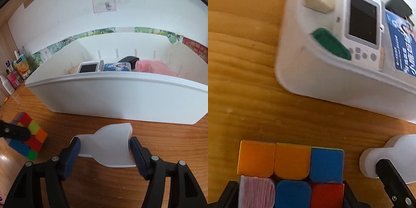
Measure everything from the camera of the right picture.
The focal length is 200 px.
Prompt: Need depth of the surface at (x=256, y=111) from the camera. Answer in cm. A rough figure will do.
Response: I'd say 15 cm.

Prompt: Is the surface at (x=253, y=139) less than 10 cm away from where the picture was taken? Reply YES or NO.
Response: NO.

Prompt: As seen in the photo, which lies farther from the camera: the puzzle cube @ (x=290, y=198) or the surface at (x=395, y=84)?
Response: I'd go with the surface at (x=395, y=84).

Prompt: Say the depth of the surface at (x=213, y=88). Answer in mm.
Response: Estimated at 142 mm.

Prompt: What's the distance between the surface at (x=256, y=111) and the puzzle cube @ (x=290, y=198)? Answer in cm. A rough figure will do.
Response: About 8 cm, straight-line.

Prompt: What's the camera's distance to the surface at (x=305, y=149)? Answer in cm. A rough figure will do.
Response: Estimated at 9 cm.

